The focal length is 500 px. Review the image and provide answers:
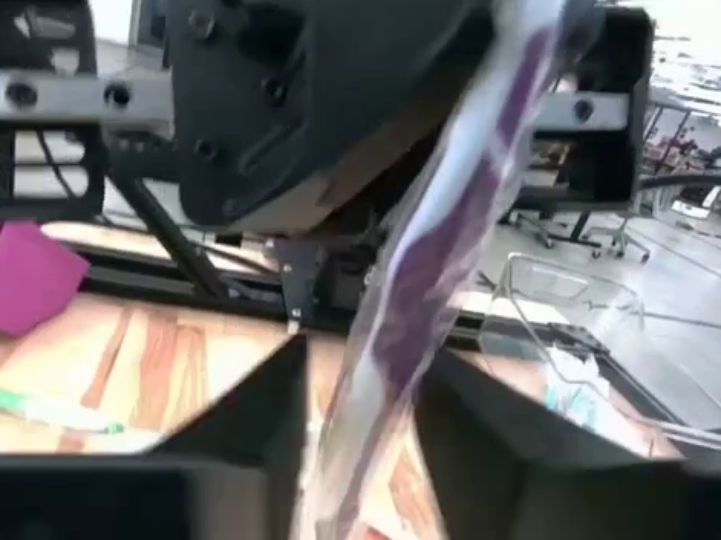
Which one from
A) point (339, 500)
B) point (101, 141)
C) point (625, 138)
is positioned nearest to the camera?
point (339, 500)

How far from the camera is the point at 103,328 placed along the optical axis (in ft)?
1.439

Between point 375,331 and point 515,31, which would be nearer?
point 515,31

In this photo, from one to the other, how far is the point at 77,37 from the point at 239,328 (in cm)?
41.7

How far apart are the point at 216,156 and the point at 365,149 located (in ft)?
0.146

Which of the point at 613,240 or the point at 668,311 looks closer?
the point at 668,311

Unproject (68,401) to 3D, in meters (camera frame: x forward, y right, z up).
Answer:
(0.349, -0.217, -0.098)

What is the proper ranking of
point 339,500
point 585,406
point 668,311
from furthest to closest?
point 668,311
point 585,406
point 339,500

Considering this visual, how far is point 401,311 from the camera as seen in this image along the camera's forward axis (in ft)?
0.242

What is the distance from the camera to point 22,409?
0.326 m

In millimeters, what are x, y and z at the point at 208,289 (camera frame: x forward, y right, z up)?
(518, -162, -21)

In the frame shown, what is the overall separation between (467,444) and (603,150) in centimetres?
11.6

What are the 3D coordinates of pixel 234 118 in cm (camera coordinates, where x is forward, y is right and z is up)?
(10.2, -2.6, 3.2)

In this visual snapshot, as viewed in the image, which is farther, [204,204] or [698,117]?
[698,117]

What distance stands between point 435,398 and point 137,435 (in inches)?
12.64

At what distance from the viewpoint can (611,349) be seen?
70.4 centimetres

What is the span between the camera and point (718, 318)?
4225 mm

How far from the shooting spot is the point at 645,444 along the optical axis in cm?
54.8

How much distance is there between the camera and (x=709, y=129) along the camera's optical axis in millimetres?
5066

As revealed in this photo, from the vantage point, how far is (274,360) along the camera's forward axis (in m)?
0.090

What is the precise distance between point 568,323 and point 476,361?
8.57 inches

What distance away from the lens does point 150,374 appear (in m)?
0.405

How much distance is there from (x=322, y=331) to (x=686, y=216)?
6508mm
